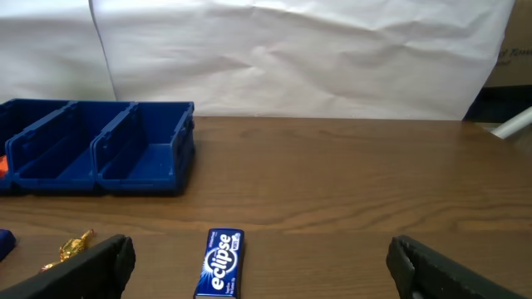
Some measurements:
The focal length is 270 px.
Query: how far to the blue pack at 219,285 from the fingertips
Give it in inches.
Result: About 6.8 inches.
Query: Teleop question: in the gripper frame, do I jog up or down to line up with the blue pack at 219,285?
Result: Down.
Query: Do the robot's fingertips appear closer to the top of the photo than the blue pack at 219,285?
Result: Yes.
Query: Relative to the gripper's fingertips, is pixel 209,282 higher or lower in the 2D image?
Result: Lower.
